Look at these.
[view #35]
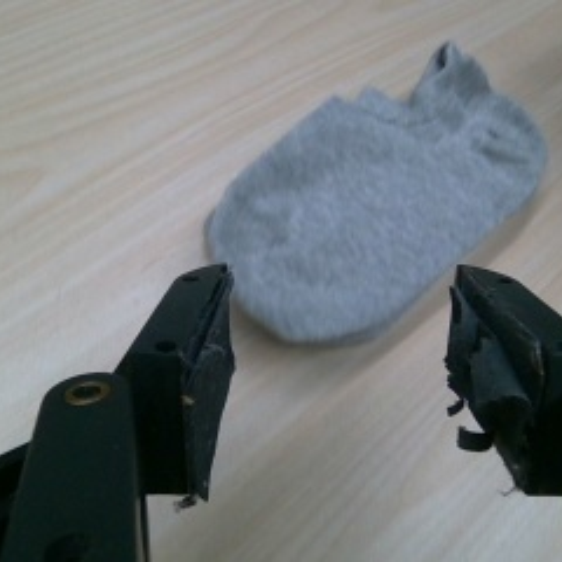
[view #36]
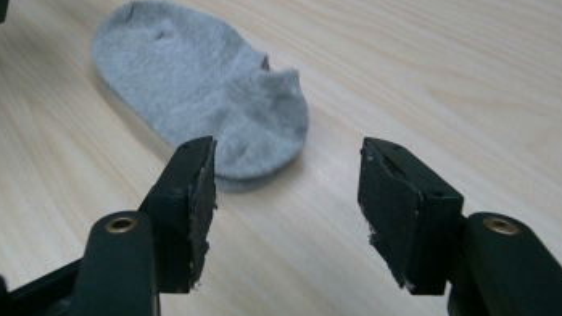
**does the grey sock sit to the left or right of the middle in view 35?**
right

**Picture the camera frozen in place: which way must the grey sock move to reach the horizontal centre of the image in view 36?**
right

